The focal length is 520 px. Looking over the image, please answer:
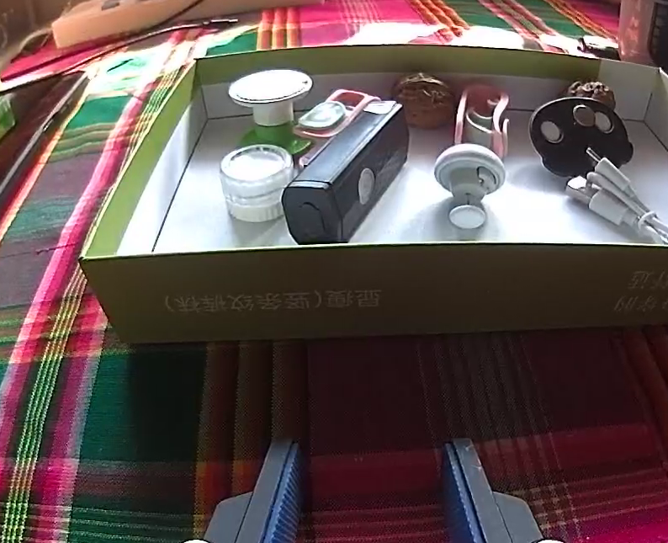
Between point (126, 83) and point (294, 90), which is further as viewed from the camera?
point (126, 83)

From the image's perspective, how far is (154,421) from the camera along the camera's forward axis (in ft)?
0.45

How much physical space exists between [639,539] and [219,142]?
0.735ft

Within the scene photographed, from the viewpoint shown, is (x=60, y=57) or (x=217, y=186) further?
(x=60, y=57)

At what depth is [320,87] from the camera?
240 mm

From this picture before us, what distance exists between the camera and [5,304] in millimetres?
173

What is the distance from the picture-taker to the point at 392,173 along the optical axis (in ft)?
0.65

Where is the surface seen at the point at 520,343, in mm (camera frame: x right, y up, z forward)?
(56, -21, 147)

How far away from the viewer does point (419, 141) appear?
0.22m

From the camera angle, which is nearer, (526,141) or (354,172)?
(354,172)

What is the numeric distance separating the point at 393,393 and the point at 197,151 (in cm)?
14.9

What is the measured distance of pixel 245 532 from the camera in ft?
0.27

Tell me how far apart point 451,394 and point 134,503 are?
3.57 inches

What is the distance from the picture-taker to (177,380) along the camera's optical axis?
145mm

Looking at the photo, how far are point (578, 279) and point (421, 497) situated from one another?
7.1 centimetres

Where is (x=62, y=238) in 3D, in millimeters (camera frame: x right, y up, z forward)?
(-114, 16, 198)

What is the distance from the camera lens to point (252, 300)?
0.451 ft

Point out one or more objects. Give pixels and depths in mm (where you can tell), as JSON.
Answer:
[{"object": "power strip", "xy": [195, 0], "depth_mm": 392}, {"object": "white knob", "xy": [469, 177], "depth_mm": 177}, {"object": "black disc", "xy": [578, 135], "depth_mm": 200}, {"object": "walnut", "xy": [422, 98], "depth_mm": 217}, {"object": "pink clip", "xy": [481, 114], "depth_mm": 222}, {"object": "clear round jar", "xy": [254, 181]}]
